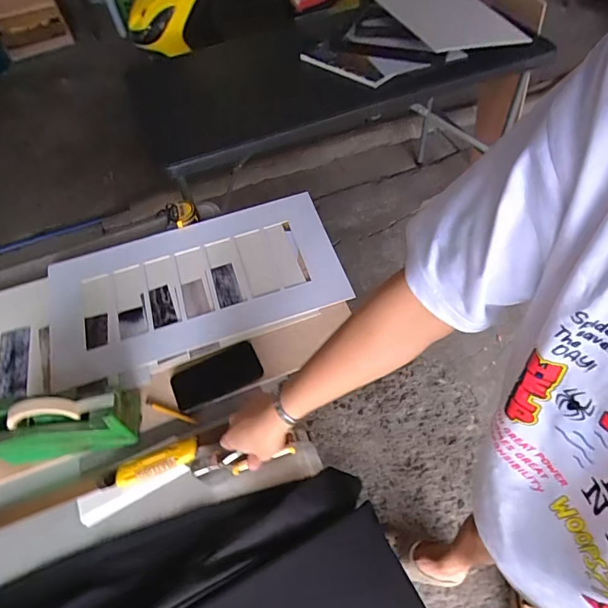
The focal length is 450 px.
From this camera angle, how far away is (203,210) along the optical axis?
101.0 centimetres

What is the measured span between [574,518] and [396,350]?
20.5 cm

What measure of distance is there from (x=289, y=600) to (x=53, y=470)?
0.42 meters

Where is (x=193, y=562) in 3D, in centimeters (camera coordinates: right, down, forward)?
(-14.8, 34.6, 60.1)

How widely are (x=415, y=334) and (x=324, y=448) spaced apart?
40.77 inches

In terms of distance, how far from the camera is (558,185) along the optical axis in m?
0.28

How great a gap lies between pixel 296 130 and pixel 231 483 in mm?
875

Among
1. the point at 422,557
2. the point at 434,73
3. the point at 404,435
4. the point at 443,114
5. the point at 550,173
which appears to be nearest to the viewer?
the point at 550,173

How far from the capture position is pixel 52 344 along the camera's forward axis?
832mm

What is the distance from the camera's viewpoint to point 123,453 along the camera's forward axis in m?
0.72

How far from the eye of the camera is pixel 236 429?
589mm

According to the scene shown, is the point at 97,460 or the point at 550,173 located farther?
the point at 97,460

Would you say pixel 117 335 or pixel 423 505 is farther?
pixel 423 505

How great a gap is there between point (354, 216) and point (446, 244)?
5.466 feet

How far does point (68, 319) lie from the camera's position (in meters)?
0.86

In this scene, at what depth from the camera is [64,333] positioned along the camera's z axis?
33.20 inches

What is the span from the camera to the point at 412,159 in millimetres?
2240

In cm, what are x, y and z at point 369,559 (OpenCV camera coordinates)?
(8.3, 32.7, 57.3)

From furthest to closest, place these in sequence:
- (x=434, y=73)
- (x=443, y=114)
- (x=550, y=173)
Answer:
(x=443, y=114) > (x=434, y=73) > (x=550, y=173)

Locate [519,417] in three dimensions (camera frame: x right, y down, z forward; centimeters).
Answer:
(18.3, 9.7, 38.1)

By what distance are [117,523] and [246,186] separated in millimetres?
1801

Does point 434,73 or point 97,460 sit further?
point 434,73

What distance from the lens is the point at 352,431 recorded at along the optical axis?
4.692 ft
